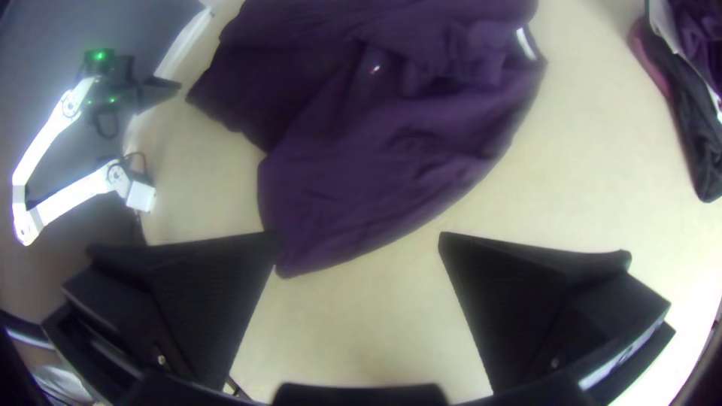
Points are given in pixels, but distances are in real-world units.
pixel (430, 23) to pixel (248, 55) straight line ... 12.1 in
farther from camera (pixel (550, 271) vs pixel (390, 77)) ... pixel (390, 77)
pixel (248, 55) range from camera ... 14.7 in
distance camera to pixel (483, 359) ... 2.6 in
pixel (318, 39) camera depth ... 11.8 in
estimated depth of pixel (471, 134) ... 7.7 in
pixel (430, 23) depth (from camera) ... 8.5 in
